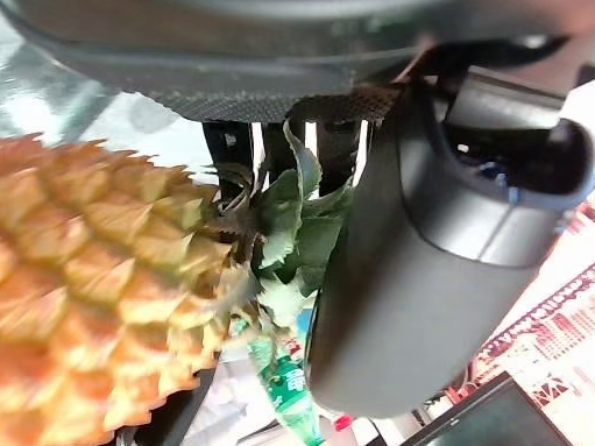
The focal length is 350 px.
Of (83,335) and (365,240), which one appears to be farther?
(83,335)

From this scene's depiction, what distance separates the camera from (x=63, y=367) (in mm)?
84

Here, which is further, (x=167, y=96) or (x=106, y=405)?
(x=106, y=405)

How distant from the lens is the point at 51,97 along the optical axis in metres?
0.230

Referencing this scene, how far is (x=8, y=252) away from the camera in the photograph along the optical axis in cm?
8.5

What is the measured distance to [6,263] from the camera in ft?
0.273

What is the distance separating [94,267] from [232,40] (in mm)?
71

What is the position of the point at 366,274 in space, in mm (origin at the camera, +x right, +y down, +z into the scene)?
(12, 9, 62)

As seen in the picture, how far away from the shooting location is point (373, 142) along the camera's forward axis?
6.5 centimetres

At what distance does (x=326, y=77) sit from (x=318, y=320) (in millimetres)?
54

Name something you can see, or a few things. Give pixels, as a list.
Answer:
- leaves (294, 220)

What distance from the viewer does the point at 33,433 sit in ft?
0.270

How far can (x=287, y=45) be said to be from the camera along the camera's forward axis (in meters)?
0.048

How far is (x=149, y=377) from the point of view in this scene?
9.6 centimetres

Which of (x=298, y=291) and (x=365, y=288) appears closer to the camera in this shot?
(x=365, y=288)

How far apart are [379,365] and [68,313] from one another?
73 mm

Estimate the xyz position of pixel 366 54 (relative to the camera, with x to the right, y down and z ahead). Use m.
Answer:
(0.010, -0.024, 0.049)

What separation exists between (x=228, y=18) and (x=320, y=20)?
0.038 ft
